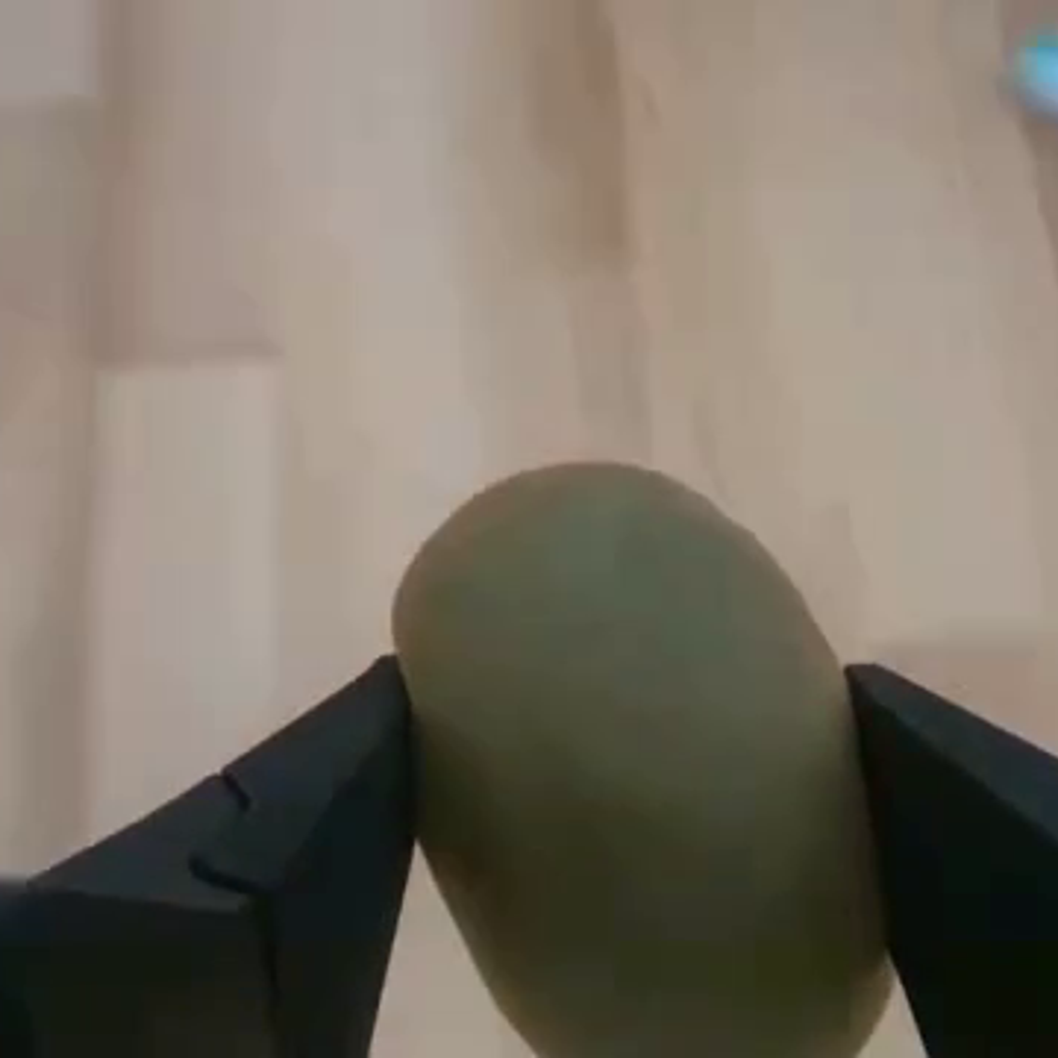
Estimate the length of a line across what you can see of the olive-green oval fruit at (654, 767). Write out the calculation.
Real size ≈ 4.3 cm
Endpoints: (422, 798), (853, 741)
Apparent size = √((853 - 422)² + (798 - 741)²) = 435 px
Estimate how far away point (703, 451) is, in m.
0.234
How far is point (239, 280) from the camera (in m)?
0.241
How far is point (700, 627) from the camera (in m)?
0.091
